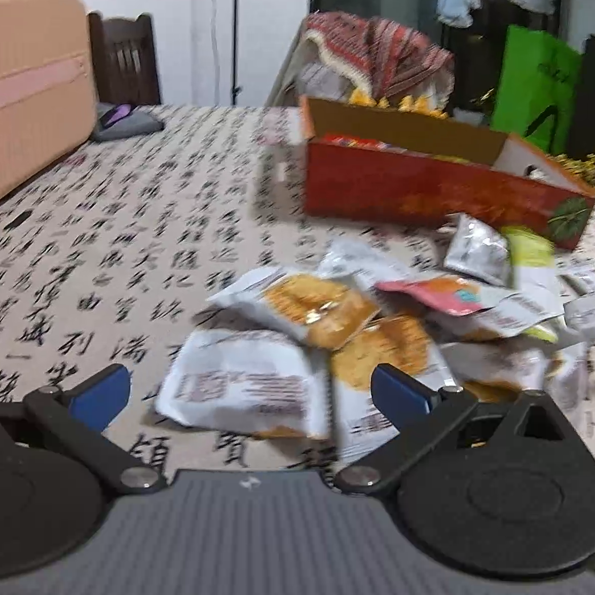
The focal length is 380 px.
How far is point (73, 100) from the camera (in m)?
0.428
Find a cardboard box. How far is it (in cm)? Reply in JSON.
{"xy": [371, 184], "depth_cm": 30.4}
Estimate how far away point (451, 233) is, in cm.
31.8
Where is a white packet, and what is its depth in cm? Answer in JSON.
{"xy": [247, 383], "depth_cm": 16.6}
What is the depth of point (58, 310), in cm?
22.3
